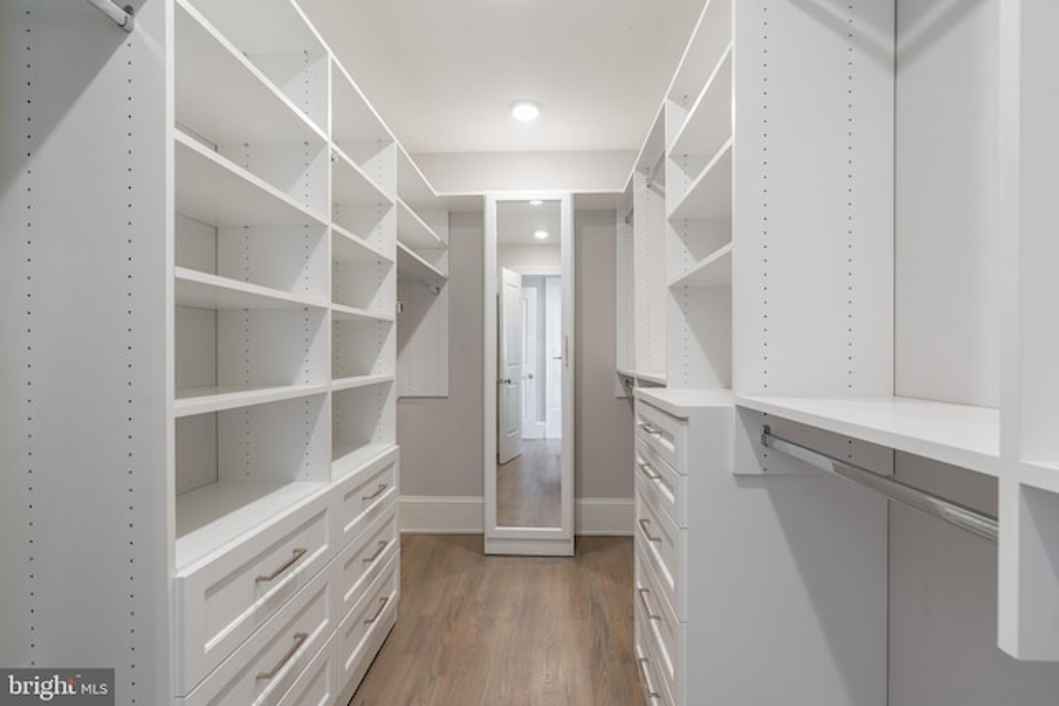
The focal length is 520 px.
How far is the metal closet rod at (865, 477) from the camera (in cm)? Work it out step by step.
Opposite edges: (762, 437), (997, 532)
Real size ≈ 40.0 cm
Apparent size = √((997 - 762)² + (532 - 437)²) = 253 px
Distance from the camera = focal length · real size / apparent size = 520 · 40.0 / 253 = 82.2 cm
